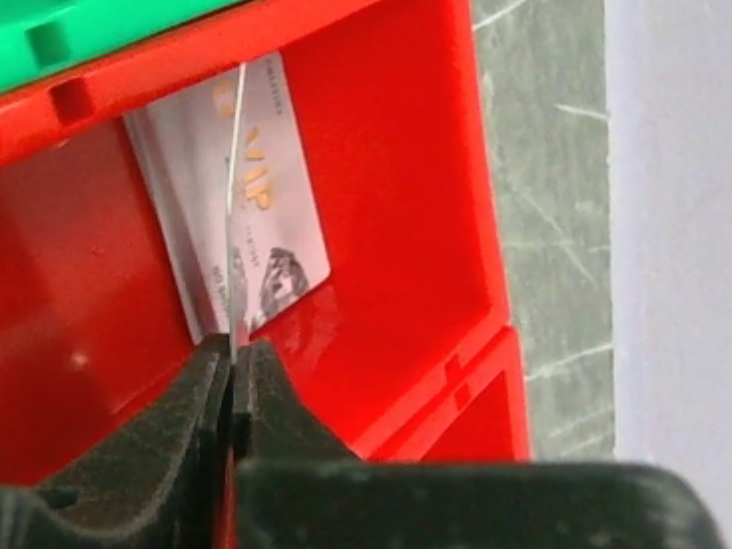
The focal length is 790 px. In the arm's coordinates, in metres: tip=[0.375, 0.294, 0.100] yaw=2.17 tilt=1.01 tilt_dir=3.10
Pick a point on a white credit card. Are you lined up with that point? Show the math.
White credit card: pixel (180, 136)
Going straight down, the gripper lands at: (29, 282)
Offset right in the picture ~ 0.042 m
Offset up in the picture ~ 0.040 m
Picture right, in the arm's axes = (cos(yaw), sin(yaw)) = (cos(2.17), sin(2.17)) = (-0.564, 0.826)
Picture up, in the arm's axes = (-sin(yaw), cos(yaw)) = (-0.826, -0.564)
Move = offset right * picture right + offset up * picture up = 0.042 * (-0.564, 0.826) + 0.040 * (-0.826, -0.564) = (-0.057, 0.012) m
Target = tip + move = (0.375, 0.294) + (-0.057, 0.012) = (0.318, 0.306) m
Length of the move = sqrt((-0.057)**2 + 0.012**2) = 0.058 m
Lined up (within 0.02 m)? 0.058 >= 0.02, so no
